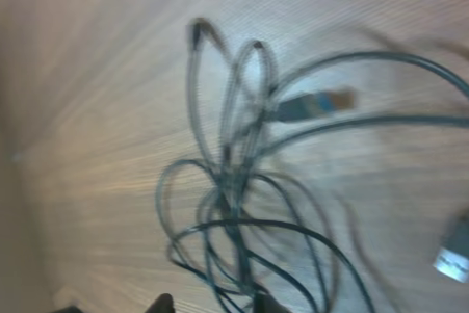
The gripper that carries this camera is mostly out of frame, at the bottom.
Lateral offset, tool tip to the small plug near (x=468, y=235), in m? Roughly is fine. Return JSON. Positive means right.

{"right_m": 0.12}

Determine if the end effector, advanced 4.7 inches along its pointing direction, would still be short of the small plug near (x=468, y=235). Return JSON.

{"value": false}

